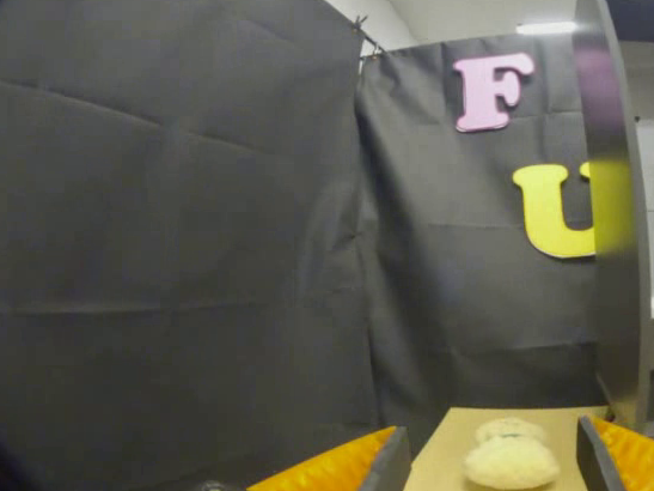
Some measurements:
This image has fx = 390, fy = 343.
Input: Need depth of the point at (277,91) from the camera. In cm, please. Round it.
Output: 100
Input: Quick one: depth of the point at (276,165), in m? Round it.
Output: 0.99
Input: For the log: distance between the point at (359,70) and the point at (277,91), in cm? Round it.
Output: 54
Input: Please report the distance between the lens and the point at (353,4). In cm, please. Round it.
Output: 205
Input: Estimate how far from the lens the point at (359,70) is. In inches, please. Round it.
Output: 54
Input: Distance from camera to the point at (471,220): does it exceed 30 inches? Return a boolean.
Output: true
